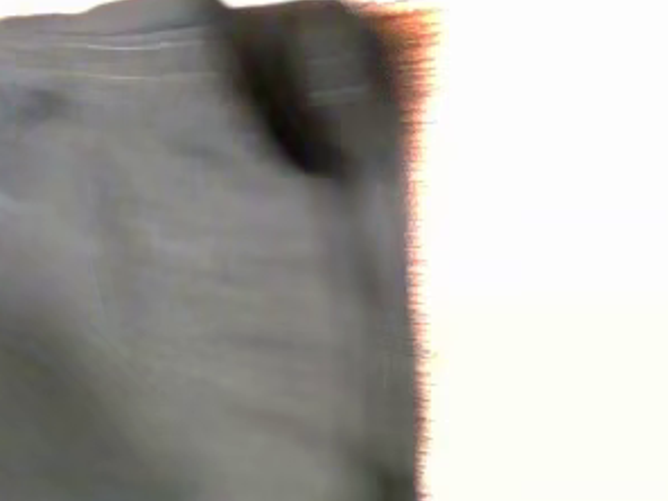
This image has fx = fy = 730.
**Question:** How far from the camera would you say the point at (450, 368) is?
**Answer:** 17.9 cm

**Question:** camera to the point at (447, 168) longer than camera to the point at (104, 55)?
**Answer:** Nope

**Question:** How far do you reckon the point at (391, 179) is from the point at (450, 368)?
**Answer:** 4.9 cm

